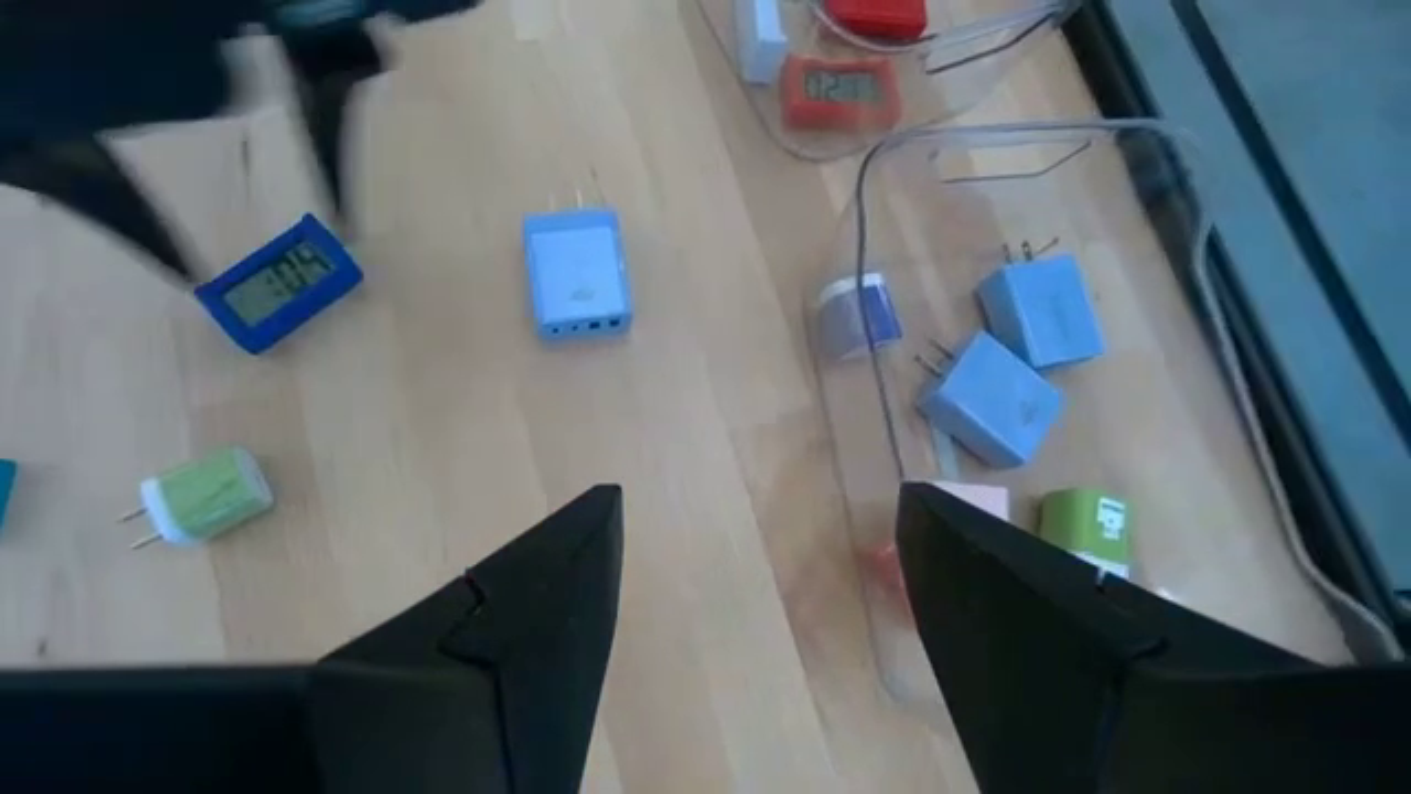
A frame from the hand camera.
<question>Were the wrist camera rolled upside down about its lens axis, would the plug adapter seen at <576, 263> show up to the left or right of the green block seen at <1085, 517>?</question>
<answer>Right</answer>
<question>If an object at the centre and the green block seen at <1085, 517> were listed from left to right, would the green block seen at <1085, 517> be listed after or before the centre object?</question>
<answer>After</answer>
